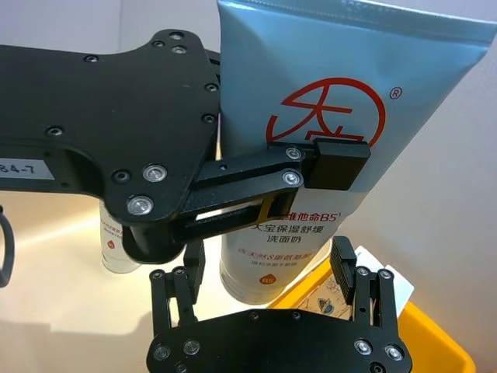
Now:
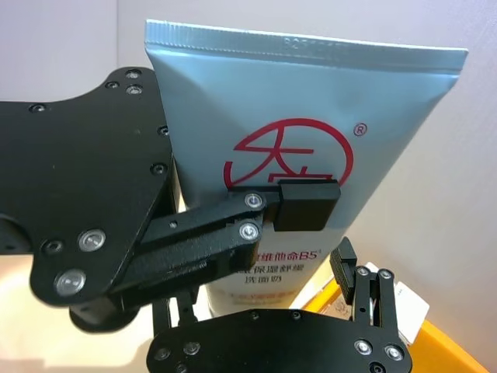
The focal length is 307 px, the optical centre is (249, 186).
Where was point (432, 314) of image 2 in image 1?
[416, 296]
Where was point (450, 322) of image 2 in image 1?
[431, 303]
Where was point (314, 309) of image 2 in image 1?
[307, 287]
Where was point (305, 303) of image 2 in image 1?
[299, 281]
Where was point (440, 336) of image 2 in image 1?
[422, 316]
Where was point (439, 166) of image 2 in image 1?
[430, 157]
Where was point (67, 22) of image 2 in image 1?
out of view
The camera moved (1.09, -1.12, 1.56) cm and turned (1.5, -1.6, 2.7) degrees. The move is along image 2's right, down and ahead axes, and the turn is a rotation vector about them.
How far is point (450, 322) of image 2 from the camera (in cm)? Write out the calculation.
Same point in image 1: (431, 303)
Lens distortion: small
Corrected for the turn = (431, 303) rotated by (-1.5, 1.6, -2.7) degrees = (450, 305)
Disparity in y = 305 − 322 = -17 px
Pixels from centre = 305 − 186 = 119 px
Depth = (focal length × move down − pixels from centre × move ahead) / disparity = (307 × (-1.12) − 119 × 1.56) / (-17) = (-343.84 − 185.64) / (-17) = -529.48 / (-17) = 31.1 cm
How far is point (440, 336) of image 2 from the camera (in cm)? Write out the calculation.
Same point in image 1: (422, 316)
Lens distortion: small
Corrected for the turn = (422, 316) rotated by (-1.5, 1.6, -2.7) degrees = (442, 319)
Disparity in y = 319 − 336 = -17 px
Pixels from centre = 319 − 186 = 133 px
Depth = (focal length × move down − pixels from centre × move ahead) / disparity = (307 × (-1.12) − 133 × 1.56) / (-17) = (-343.84 − 207.48) / (-17) = -551.32 / (-17) = 32.4 cm
